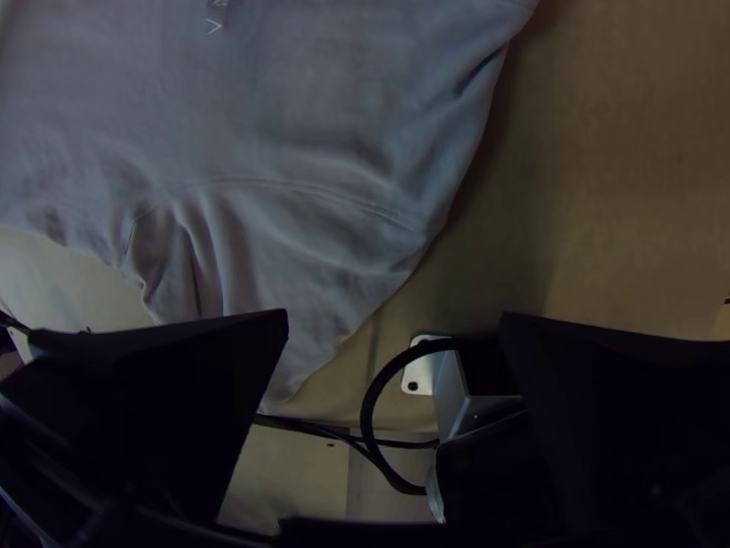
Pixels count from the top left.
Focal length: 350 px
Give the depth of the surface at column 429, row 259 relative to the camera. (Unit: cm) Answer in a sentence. From the lens, the surface at column 429, row 259 is about 19.7 centimetres away.
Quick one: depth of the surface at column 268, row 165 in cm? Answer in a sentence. The surface at column 268, row 165 sits 17.4 centimetres from the camera.
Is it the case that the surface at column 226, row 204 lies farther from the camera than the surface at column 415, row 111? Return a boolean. True
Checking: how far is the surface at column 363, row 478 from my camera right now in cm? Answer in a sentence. From the lens, the surface at column 363, row 478 is about 33.0 centimetres away.
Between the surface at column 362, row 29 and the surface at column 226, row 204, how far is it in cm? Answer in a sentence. The straight-line distance between the surface at column 226, row 204 and the surface at column 362, row 29 is 11.9 centimetres.
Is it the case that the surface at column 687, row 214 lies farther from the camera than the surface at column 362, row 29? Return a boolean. True
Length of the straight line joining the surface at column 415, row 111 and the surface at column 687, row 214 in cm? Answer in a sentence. From the surface at column 415, row 111 to the surface at column 687, row 214 it is 21.6 centimetres.
